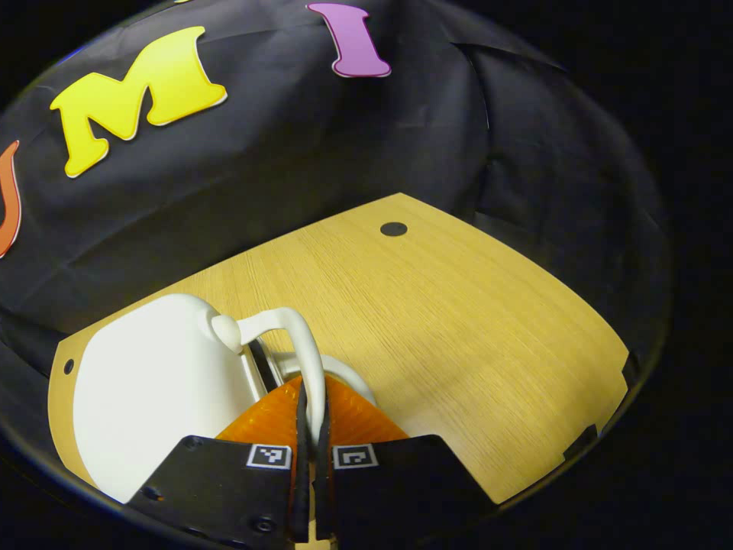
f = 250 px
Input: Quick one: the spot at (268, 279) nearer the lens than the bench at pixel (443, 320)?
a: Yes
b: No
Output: b: No
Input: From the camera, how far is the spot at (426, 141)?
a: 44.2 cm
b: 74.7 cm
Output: a: 44.2 cm
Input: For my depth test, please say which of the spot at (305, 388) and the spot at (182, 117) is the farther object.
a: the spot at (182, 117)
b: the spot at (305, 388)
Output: a: the spot at (182, 117)
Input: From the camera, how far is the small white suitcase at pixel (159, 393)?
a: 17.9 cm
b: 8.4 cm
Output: b: 8.4 cm
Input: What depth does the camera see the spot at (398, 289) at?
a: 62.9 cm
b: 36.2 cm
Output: b: 36.2 cm
